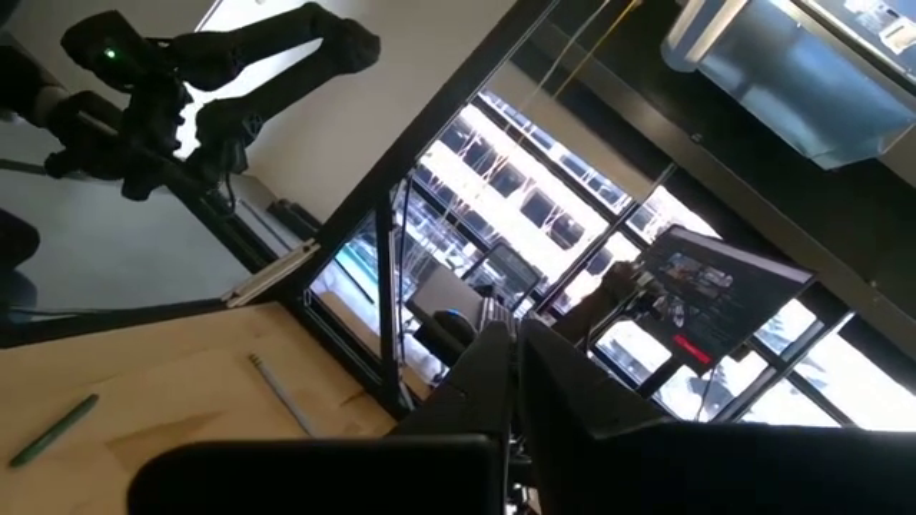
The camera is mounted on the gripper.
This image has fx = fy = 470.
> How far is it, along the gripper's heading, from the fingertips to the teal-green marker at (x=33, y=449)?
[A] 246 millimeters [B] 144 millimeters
B
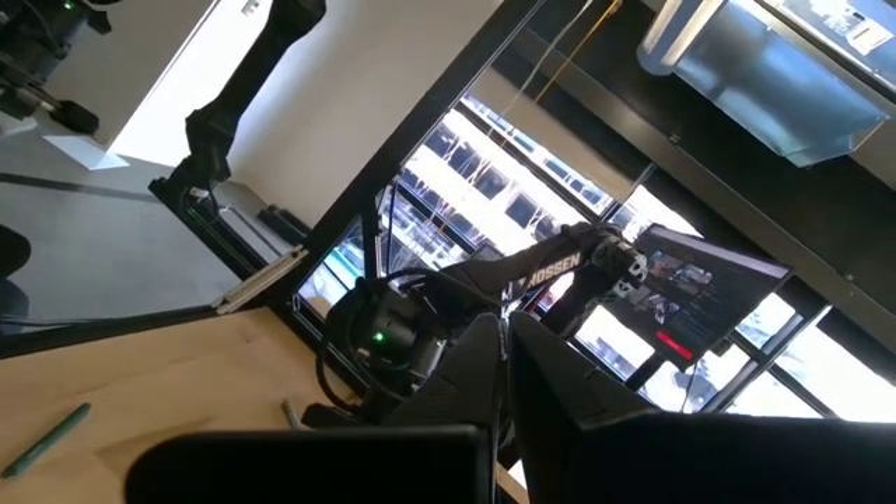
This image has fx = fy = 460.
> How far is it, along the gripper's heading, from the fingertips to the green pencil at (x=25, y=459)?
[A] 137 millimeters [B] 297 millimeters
A
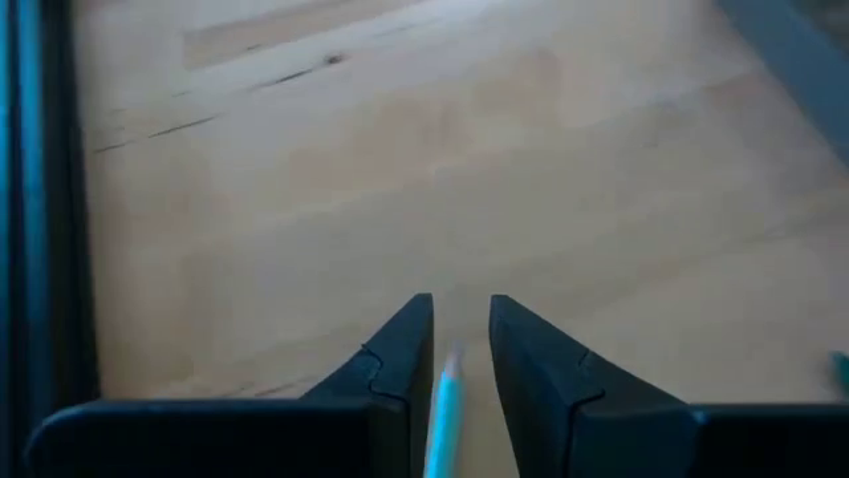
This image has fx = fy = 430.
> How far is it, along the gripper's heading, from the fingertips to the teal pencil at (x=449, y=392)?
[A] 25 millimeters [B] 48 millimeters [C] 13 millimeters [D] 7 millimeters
A
